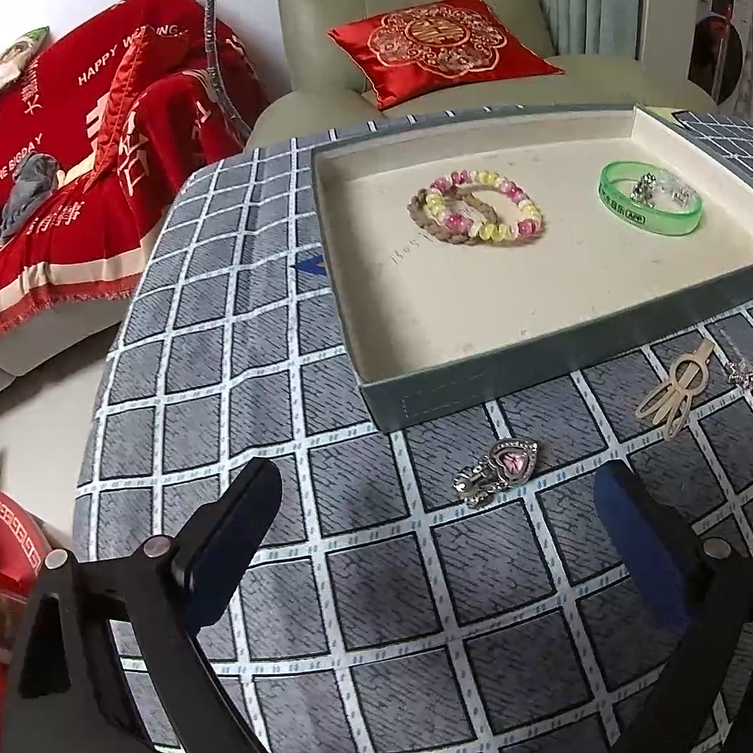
breadth of the silver heart brooch: 1.6 cm
closer: the shallow grey tray or the red cushion: the shallow grey tray
measured depth of the beige hair clip: 15.3 cm
depth reading for the silver heart brooch: 14.4 cm
